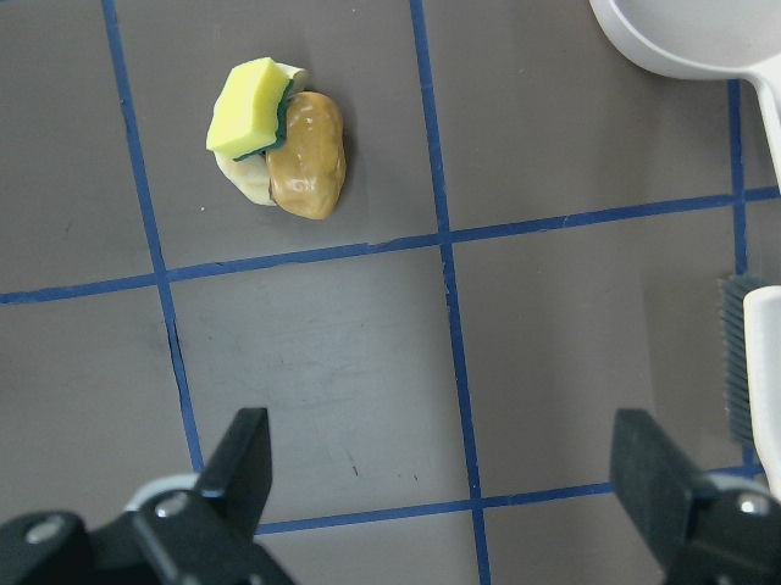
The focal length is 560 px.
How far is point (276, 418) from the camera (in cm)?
47.7
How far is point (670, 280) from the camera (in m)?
0.466
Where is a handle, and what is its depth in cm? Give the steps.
Position in the image: (763, 301)
Edge pixels: (762, 288), (762, 462)
Apparent size = 462 - 288 = 174 px
True size ~ 13.7 cm
Depth = focal length * true size / apparent size = 560 * 13.7 / 174 = 44.1 cm
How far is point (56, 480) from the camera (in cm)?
48.2
